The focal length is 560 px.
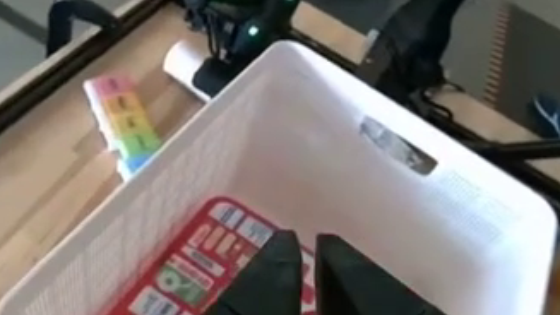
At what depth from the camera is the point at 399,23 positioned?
76.0 cm

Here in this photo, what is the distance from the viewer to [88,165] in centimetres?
62.5

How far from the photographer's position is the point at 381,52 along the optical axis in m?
0.85

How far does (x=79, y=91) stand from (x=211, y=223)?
0.29 meters

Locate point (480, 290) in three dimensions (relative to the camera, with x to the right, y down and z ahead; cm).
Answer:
(19.0, 12.6, 53.0)

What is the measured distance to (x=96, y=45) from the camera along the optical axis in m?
0.74

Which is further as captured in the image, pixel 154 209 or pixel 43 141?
pixel 43 141

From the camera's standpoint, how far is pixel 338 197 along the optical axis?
599 mm

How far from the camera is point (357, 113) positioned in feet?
1.75

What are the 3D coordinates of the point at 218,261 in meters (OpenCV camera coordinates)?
(-0.056, 0.094, 0.500)

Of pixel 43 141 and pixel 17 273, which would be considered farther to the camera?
pixel 43 141

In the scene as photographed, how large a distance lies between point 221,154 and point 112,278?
166 mm

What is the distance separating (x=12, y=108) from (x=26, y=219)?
14.8cm

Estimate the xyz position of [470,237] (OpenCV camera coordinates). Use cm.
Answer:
(18.3, 7.7, 54.0)

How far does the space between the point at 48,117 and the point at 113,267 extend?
30.3 cm

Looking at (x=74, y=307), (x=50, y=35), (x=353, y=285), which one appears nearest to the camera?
(x=353, y=285)

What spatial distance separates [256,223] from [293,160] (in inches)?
3.68

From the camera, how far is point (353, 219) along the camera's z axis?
605 millimetres

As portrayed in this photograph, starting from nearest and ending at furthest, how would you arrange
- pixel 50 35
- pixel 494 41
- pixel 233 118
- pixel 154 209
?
pixel 154 209
pixel 233 118
pixel 50 35
pixel 494 41

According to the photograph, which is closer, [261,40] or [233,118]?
[233,118]

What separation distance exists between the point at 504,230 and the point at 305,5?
0.59 metres

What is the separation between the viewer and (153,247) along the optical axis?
484 mm

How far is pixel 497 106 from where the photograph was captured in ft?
7.86
